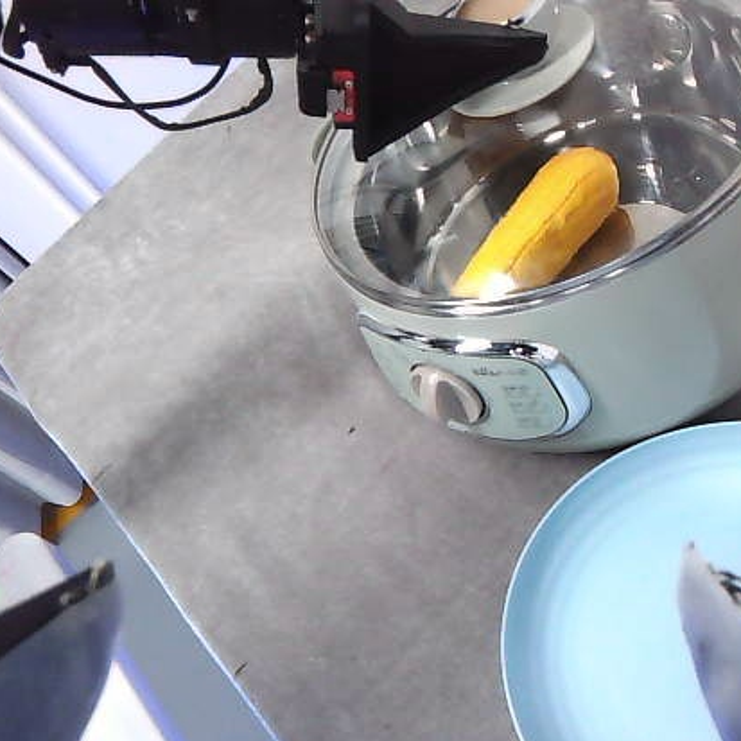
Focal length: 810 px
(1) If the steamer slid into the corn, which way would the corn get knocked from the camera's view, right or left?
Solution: Left.
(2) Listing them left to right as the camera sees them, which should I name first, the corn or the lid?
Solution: The corn.
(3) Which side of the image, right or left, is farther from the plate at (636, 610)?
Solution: Left.
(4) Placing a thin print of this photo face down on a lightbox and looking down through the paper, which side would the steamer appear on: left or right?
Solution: Left.
